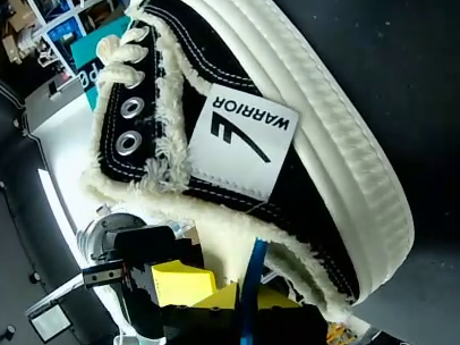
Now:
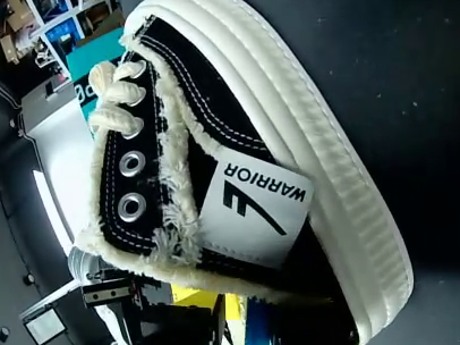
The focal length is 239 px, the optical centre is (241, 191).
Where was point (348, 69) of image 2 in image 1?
[327, 15]
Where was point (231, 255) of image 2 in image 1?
[218, 184]
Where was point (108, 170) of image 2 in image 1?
[110, 114]
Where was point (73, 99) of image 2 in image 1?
[76, 97]
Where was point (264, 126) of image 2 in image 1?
[252, 67]
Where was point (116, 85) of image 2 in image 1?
[121, 48]
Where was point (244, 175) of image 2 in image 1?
[230, 106]
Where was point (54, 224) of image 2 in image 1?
[60, 221]
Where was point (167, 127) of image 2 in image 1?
[164, 74]
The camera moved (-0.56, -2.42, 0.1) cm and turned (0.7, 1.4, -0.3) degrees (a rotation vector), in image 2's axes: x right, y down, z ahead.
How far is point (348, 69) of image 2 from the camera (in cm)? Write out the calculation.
In image 1: (327, 15)
Lens distortion: too large to triangulate
Estimated depth ~ 6.9 cm
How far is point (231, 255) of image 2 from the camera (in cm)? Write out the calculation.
In image 1: (218, 184)
Lens distortion: small
Corrected for the turn = (218, 184) rotated by (-0.7, -1.4, 0.3) degrees = (212, 187)
Parallax in y = 187 - 255 = -68 px
Pixels from centre = 187 - 191 = -4 px
Depth = (focal length * move down - pixels from centre * move ahead) / parallax = (239 * (-2.42) - (-4) * 0.1) / (-68) = (-578.38 - (-0.4)) / (-68) = -577.98 / (-68) = 8.5 cm
